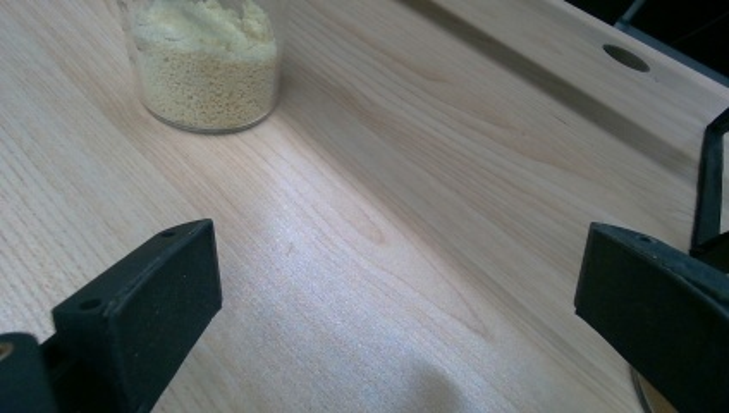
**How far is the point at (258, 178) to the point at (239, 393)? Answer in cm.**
7.7 cm

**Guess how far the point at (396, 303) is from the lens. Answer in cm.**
12.6 cm

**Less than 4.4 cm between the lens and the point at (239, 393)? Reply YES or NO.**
NO

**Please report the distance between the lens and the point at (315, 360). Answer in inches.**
4.2 in

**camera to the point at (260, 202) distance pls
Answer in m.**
0.138 m

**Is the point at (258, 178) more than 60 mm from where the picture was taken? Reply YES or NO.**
YES

